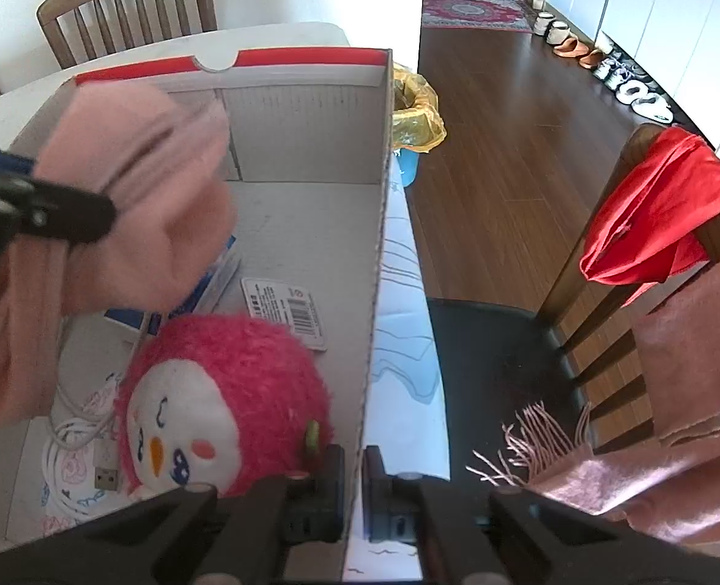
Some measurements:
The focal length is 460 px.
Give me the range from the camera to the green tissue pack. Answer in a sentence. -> I can't find the green tissue pack in this picture.
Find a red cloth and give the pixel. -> (657, 212)
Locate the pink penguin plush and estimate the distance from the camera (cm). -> (229, 402), 14.5 cm
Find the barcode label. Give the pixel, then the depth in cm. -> (290, 310), 24.5 cm
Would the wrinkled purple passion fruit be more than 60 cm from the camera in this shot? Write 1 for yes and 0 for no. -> This photo doesn't show any wrinkled purple passion fruit.
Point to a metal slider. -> No metal slider in view, so I can't say.
